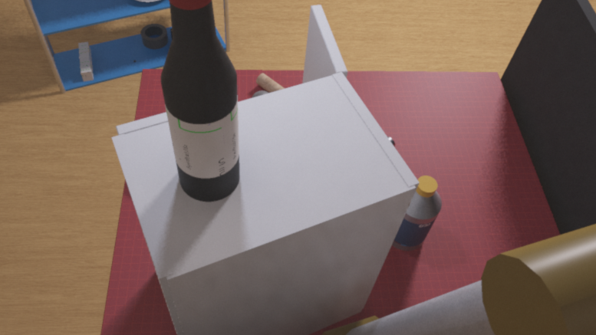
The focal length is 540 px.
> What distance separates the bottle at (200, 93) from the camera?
approx. 406 mm
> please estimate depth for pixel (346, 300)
approx. 746 mm
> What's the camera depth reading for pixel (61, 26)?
approx. 1961 mm
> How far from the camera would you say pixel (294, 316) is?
approx. 701 mm
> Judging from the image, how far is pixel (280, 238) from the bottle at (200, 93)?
approx. 168 mm
